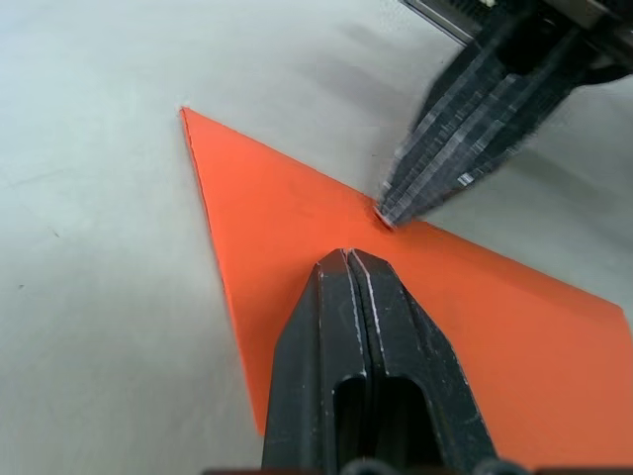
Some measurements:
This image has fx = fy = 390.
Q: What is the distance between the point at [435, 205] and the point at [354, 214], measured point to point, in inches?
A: approx 0.9 inches
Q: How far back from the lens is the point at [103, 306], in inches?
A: Around 3.4 inches.
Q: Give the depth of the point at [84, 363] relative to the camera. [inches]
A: It's about 3.2 inches away.
